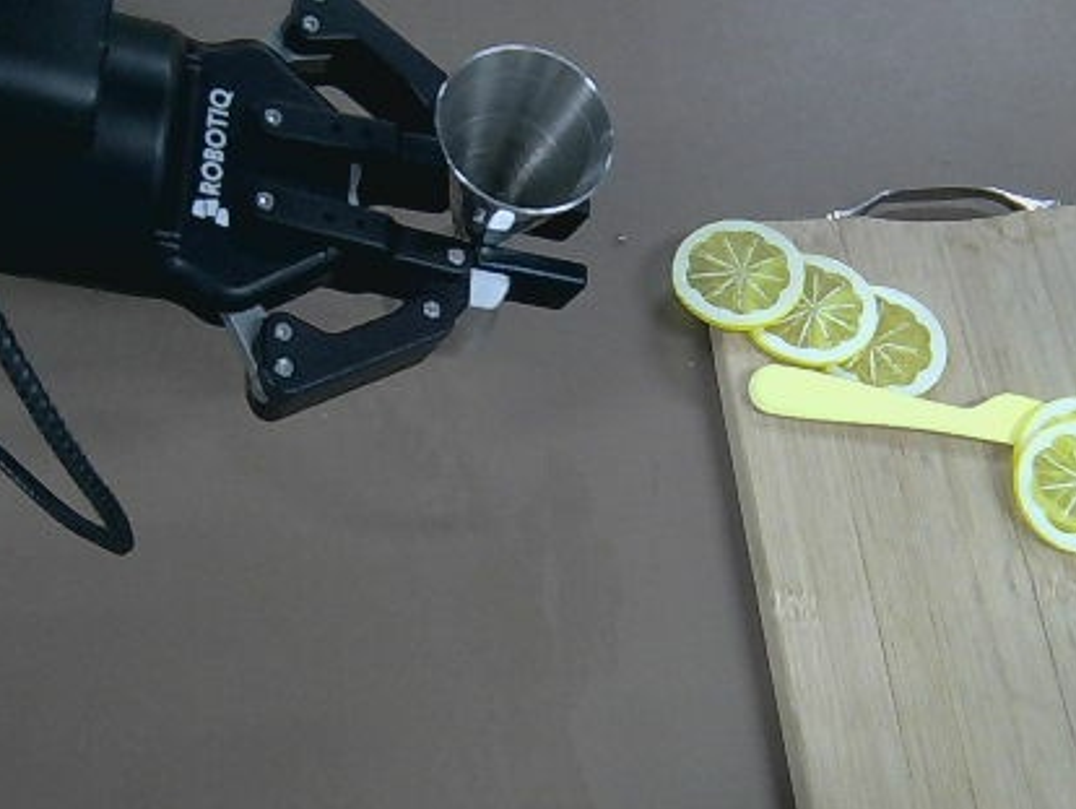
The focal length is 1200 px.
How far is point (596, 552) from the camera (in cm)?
50.7
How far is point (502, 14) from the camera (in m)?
0.623
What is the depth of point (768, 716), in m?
0.482
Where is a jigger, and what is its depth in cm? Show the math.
Position in the image: (521, 118)
Endpoints: (446, 153), (610, 124)
Span in pixels = sqrt((610 - 446)**2 + (153 - 124)**2) = 167 px
Physical span ~ 4.7 cm
Distance from the camera = focal length * physical span / span in pixels = 1200 * 4.7 / 167 = 33.8 cm
